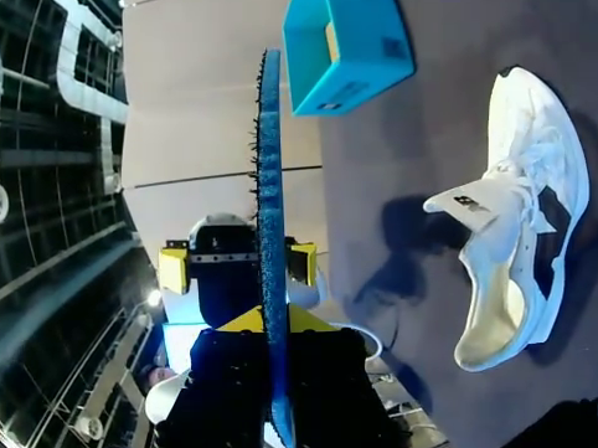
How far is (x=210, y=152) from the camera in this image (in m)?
1.592

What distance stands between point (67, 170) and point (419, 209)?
5421 mm

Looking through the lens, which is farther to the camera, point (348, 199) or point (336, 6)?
point (348, 199)

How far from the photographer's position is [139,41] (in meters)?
1.266

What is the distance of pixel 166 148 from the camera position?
1.533m

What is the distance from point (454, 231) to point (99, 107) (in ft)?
19.650

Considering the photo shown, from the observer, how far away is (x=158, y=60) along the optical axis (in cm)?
138.0

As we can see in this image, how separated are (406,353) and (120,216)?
677.7 cm

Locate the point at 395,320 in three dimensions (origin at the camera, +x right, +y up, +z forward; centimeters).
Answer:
(22.0, -22.1, 53.9)

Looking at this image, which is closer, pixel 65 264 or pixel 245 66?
pixel 245 66

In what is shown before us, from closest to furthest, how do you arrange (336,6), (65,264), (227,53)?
(336,6) → (227,53) → (65,264)

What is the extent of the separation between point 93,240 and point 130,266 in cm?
131.9

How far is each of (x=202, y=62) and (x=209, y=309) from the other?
181.3cm

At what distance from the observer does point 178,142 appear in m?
1.548

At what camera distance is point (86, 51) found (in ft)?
9.484

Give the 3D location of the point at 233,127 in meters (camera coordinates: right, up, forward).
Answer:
(-0.429, 0.644, 1.617)

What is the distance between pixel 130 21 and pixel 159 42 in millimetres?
332

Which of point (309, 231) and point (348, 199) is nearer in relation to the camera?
point (348, 199)

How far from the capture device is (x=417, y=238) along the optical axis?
17.45 inches

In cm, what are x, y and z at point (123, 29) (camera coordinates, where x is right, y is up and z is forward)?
(-125.7, 141.2, 117.2)

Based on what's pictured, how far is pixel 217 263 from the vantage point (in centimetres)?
24.6

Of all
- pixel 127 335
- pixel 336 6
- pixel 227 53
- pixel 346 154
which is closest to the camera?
pixel 336 6

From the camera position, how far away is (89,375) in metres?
3.193
